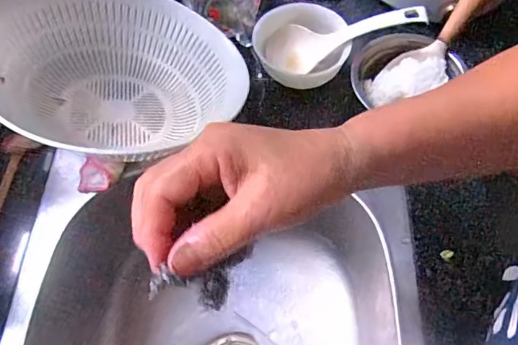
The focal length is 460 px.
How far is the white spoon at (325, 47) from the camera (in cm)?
55.1
